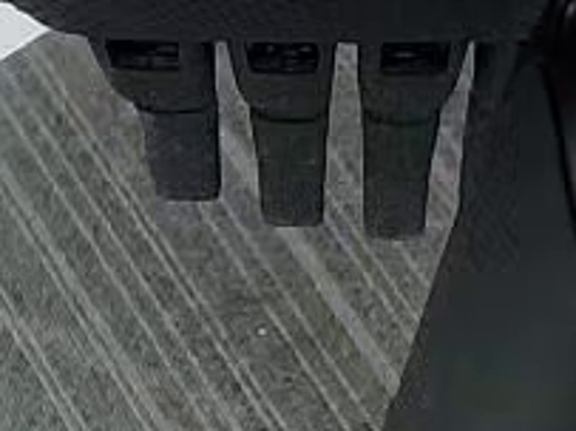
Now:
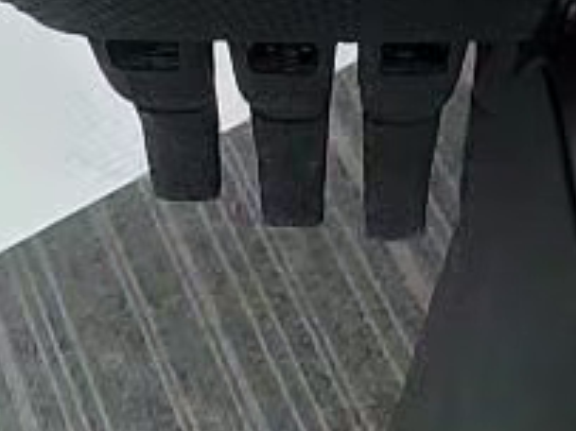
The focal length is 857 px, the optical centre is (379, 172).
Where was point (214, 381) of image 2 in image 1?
[51, 298]
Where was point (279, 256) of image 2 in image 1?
[109, 164]
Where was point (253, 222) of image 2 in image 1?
[78, 132]
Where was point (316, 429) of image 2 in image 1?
[164, 333]
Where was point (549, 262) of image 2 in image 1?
on the gripper
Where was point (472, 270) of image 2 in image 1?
on the gripper
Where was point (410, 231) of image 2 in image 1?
on the gripper
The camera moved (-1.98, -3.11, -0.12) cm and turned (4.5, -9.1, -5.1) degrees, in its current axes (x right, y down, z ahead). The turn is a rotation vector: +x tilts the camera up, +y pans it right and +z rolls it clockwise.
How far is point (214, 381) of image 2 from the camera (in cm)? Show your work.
In image 1: (51, 298)
Lens distortion: small
Corrected for the turn = (51, 298) rotated by (-4.5, 9.1, 5.1) degrees = (184, 337)
Parallax in y = 337 − 381 = -44 px
Pixels from centre = 337 − 172 = 165 px
Depth = (focal length × move down − pixels from centre × move ahead) / parallax = (857 × (-3.11) − 165 × (-0.12)) / (-44) = (-2665.27 − (-19.8)) / (-44) = -2645.47 / (-44) = 60.1 cm
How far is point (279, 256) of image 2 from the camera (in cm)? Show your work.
In image 1: (109, 164)
Lens distortion: small
Corrected for the turn = (109, 164) rotated by (-4.5, 9.1, 5.1) degrees = (251, 213)
Parallax in y = 213 − 256 = -43 px
Pixels from centre = 213 − 172 = 41 px
Depth = (focal length × move down − pixels from centre × move ahead) / parallax = (857 × (-3.11) − 41 × (-0.12)) / (-43) = (-2665.27 − (-4.92)) / (-43) = -2660.35 / (-43) = 61.9 cm
